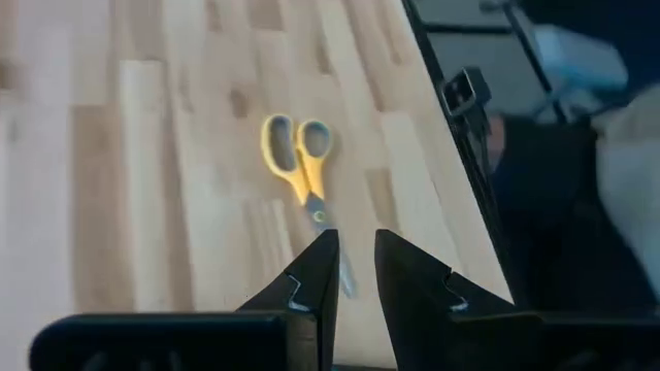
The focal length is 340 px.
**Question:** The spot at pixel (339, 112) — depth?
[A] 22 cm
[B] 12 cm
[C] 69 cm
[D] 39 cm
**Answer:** D

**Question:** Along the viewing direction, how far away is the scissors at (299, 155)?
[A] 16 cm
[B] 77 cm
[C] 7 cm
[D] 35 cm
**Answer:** D

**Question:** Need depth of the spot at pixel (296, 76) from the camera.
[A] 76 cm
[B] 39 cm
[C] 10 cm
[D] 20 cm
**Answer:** B

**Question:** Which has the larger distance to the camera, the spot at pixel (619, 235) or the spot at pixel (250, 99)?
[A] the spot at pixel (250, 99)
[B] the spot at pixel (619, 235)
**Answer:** B

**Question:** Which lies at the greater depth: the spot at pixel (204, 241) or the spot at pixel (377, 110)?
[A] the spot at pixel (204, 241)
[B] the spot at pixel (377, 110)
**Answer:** B

